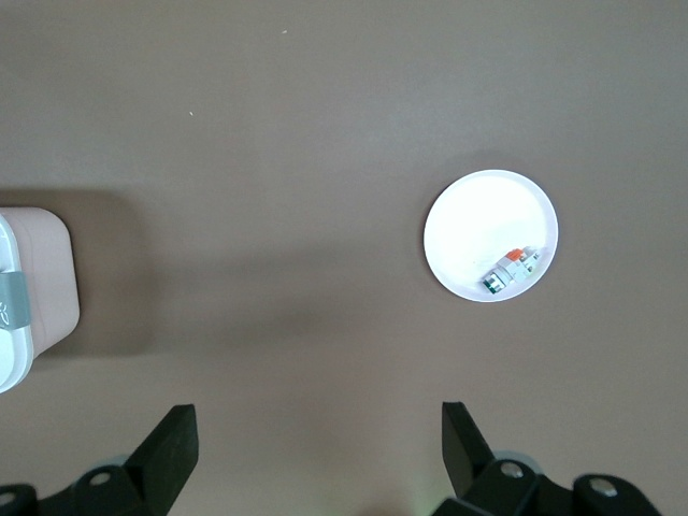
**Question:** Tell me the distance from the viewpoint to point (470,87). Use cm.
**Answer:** Approx. 55.3cm

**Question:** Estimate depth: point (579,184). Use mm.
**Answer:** Approx. 572mm

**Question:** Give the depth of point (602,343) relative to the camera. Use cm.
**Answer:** Approx. 61.4cm

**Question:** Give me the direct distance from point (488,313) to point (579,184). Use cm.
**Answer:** Approx. 21.9cm

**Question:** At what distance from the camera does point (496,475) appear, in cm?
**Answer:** Approx. 10.2cm

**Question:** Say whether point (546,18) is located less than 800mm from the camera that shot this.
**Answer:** Yes

